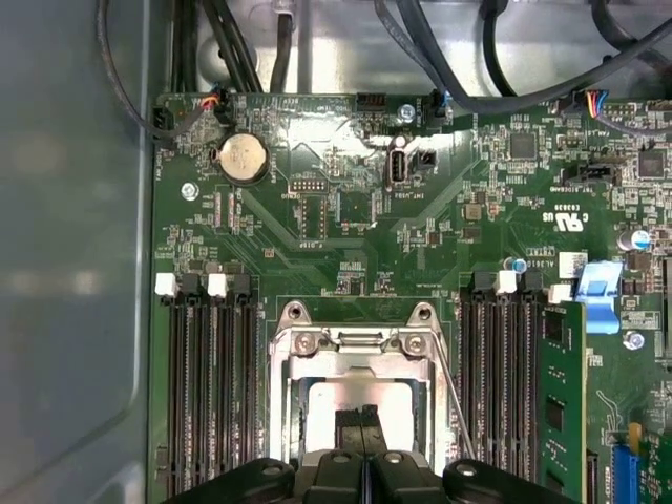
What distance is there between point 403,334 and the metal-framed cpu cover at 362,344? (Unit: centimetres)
1.8 cm
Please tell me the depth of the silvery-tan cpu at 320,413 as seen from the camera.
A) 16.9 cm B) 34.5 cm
A) 16.9 cm
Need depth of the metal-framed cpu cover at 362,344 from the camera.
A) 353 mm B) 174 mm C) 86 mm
B) 174 mm
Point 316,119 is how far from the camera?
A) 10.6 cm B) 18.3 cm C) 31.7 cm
B) 18.3 cm
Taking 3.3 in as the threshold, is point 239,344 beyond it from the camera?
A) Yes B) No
A) Yes
